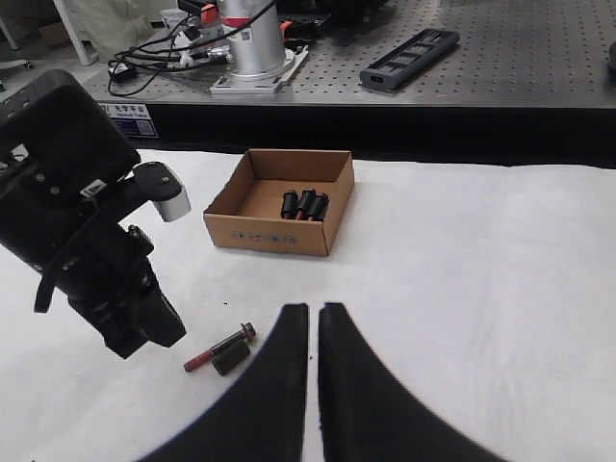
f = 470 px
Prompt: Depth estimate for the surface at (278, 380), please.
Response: 8 cm

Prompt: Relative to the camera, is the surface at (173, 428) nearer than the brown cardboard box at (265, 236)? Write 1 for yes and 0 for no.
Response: 1

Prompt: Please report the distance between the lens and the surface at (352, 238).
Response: 55 cm

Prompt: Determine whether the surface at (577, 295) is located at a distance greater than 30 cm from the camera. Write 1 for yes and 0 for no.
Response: 1

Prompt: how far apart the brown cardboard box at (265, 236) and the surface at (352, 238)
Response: 10 cm

